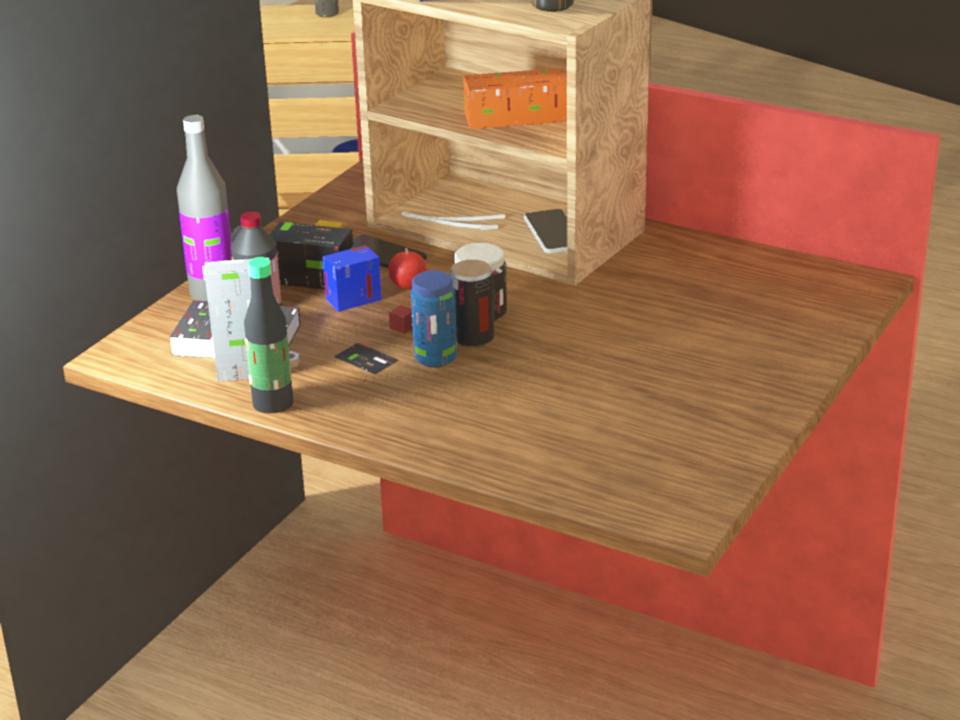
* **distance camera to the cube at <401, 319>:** 9.1 feet.
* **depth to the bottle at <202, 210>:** 9.2 feet.
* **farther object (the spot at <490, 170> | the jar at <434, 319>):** The spot at <490, 170>.
